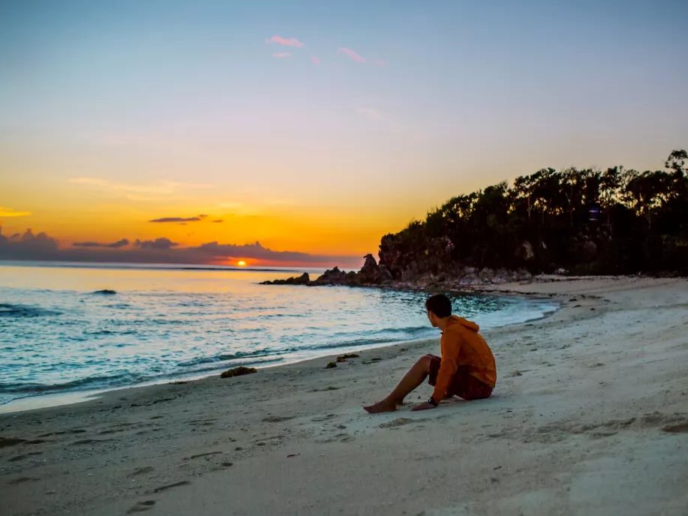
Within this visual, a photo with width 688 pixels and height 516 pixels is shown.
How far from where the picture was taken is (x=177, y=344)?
17.1 meters

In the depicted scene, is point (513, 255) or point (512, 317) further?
point (513, 255)

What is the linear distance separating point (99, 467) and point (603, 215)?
6978 centimetres

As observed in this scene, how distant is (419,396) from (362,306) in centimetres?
2999

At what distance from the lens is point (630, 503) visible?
95.9 inches

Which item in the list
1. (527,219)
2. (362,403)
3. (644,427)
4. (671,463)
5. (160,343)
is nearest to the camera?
(671,463)

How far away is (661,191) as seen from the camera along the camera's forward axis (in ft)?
186

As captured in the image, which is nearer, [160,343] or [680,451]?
[680,451]

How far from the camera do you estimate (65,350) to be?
15417 millimetres

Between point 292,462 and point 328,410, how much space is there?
237 centimetres

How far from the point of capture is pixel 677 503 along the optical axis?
2350mm

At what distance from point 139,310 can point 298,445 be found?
2865 centimetres

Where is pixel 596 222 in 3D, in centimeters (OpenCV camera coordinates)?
(3331, -469, 6436)

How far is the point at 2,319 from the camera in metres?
24.3

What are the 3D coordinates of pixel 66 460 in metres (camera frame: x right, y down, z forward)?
(-2.78, 2.03, 5.10)

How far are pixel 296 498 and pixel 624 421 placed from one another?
254 cm

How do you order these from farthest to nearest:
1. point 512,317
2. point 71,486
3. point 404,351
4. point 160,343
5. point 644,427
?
point 512,317 > point 160,343 > point 404,351 > point 71,486 > point 644,427

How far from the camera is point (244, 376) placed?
35.4 ft

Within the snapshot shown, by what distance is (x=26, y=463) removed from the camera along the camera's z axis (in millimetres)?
5116

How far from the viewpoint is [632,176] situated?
60193 millimetres

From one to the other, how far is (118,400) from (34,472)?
4.45 meters

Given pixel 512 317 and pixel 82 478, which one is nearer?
pixel 82 478

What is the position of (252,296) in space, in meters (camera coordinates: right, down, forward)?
(-9.78, 4.16, 53.84)
